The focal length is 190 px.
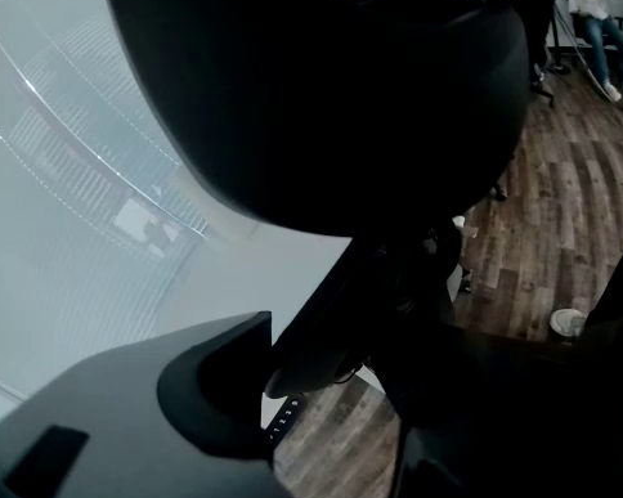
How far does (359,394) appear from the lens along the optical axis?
0.89 m

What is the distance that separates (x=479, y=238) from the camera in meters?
0.89

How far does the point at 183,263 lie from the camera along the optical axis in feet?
2.10

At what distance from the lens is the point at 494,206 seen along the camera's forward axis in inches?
34.64
